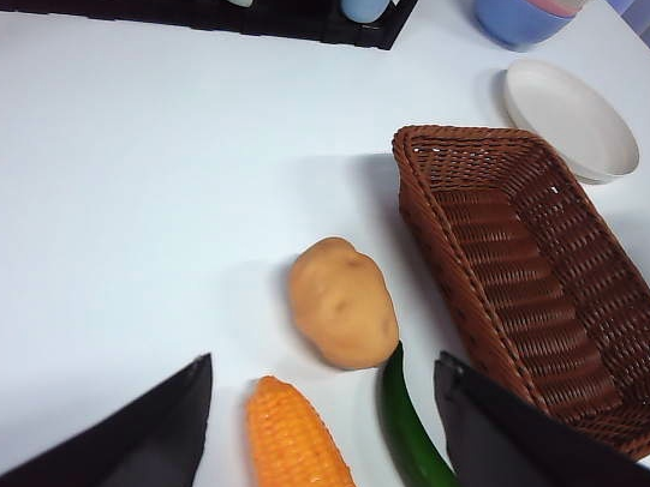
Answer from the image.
- the potato @ (x=343, y=301) z-depth: 33.7 cm
- which nearer the white plate @ (x=568, y=118) vs pixel (x=227, y=100): pixel (x=227, y=100)
- how much farther pixel (x=72, y=24) is than pixel (x=1, y=472): 20.1 cm
- camera depth of pixel (x=416, y=197): 42.3 cm
- range to pixel (x=508, y=385): 35.0 cm
- pixel (x=589, y=186) depth: 64.0 cm
- pixel (x=559, y=211) depth value: 49.0 cm
